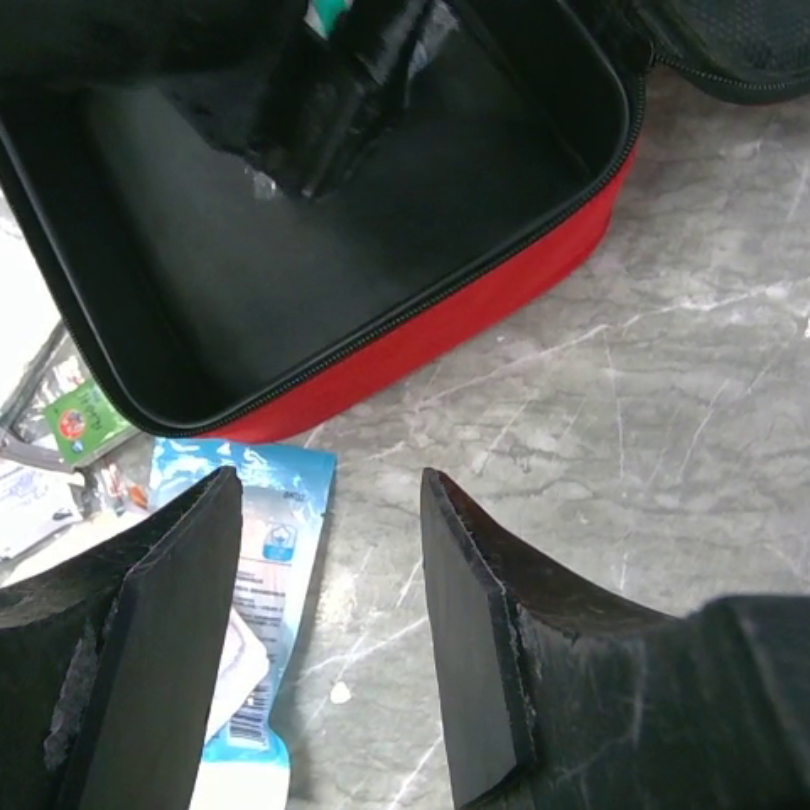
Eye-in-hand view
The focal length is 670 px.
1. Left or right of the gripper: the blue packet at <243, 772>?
left
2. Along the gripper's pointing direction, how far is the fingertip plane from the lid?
145 millimetres
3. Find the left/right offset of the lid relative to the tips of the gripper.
right: 134 millimetres
